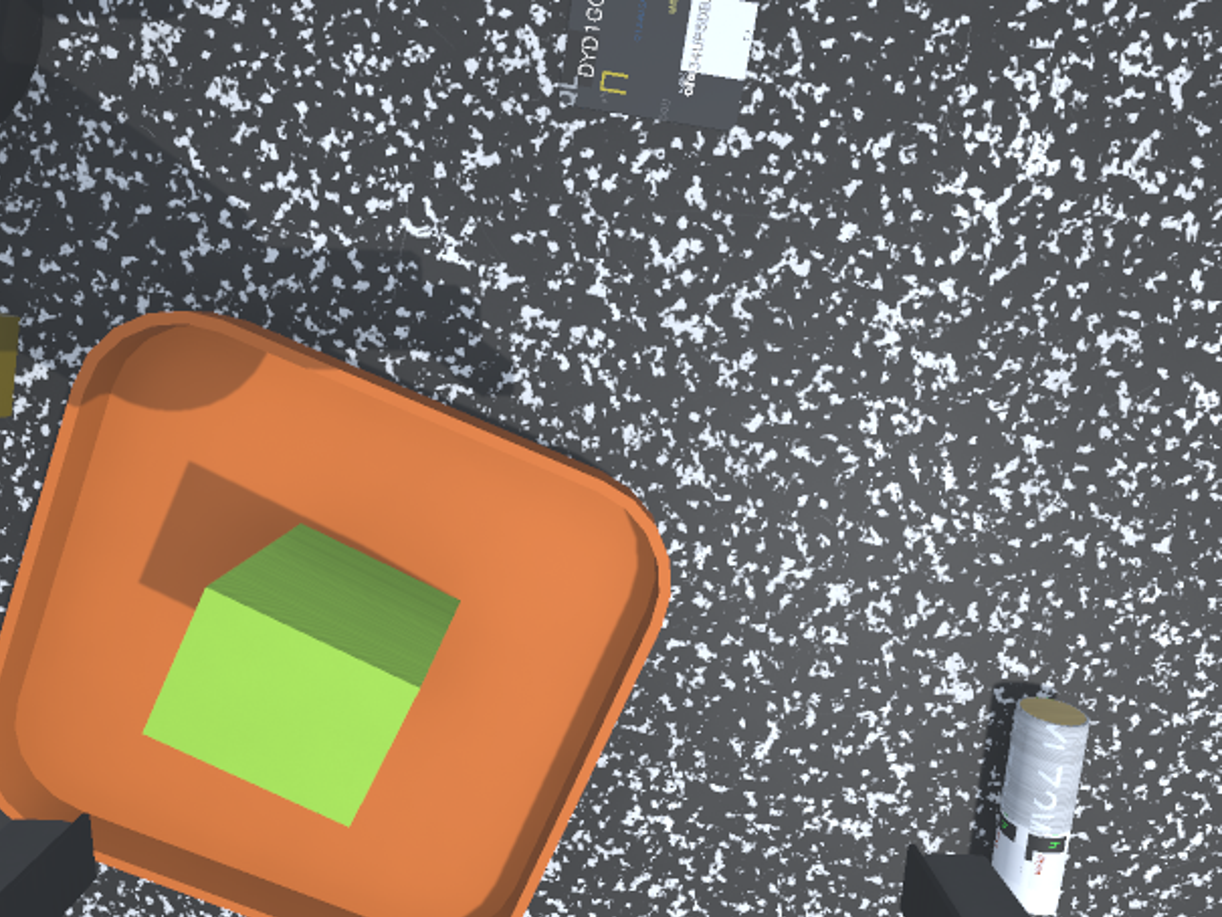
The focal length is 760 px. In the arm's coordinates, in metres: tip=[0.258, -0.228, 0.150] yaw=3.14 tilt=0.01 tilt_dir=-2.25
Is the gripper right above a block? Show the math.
Block: pixel (301, 669)
Spot straight below the gripper: (550, 542)
Offset right in the image ~ -0.060 m
Offset up in the image ~ -0.017 m
Image right, in the arm's axes = (cos(yaw), sin(yaw)) = (cos(3.14), sin(3.14)) = (-1.000, 0.002)
Image up, in the arm's axes = (-sin(yaw), cos(yaw)) = (-0.002, -1.000)
Move = offset right * image right + offset up * image up = -0.060 * (-1.000, 0.002) + (-0.017) * (-0.002, -1.000) = (0.060, 0.017) m
Goal = tip + move = (0.258, -0.228) + (0.060, 0.017) = (0.318, -0.211) m
Length of the move = sqrt(0.060**2 + 0.017**2) = 0.062 m
Lined up (within 0.02 m)? 0.062 >= 0.02, so no
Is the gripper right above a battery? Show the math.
Battery: pixel (1039, 800)
Spot straight below the gripper: (550, 542)
Offset right in the image ~ 0.163 m
Offset up in the image ~ -0.079 m
Image right, in the arm's axes = (cos(yaw), sin(yaw)) = (cos(3.14), sin(3.14)) = (-1.000, 0.002)
Image up, in the arm's axes = (-sin(yaw), cos(yaw)) = (-0.002, -1.000)
Move = offset right * image right + offset up * image up = 0.163 * (-1.000, 0.002) + (-0.079) * (-0.002, -1.000) = (-0.163, 0.079) m
Goal = tip + move = (0.258, -0.228) + (-0.163, 0.079) = (0.095, -0.149) m
Length of the move = sqrt((-0.163)**2 + 0.079**2) = 0.181 m
Lined up (within 0.02 m)? 0.181 >= 0.02, so no
